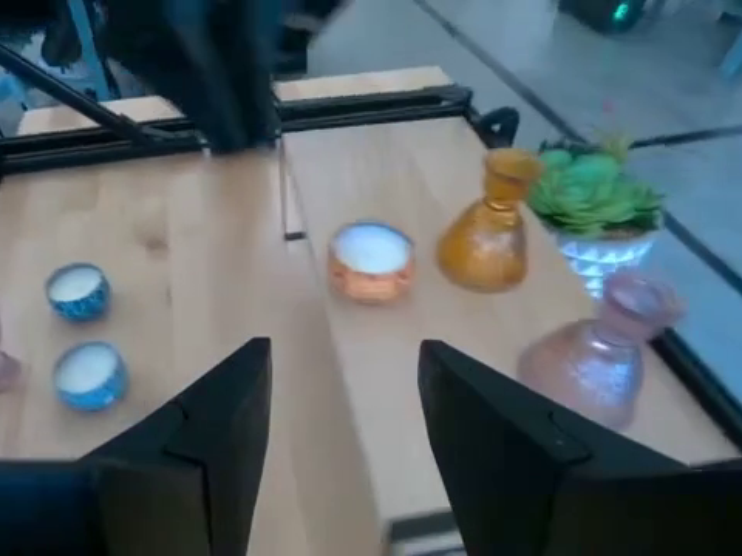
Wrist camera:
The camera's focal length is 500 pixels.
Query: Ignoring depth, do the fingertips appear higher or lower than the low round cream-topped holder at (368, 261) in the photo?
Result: The fingertips are lower in the photo.
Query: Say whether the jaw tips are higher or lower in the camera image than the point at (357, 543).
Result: In the camera image, the jaw tips appear higher than the point at (357, 543).
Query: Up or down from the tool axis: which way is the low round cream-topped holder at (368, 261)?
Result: Move down.
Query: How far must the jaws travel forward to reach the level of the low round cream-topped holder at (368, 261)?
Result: 23.7 centimetres from the fingertips.
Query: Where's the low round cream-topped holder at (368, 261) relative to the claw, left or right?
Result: Pretty sure it's right.
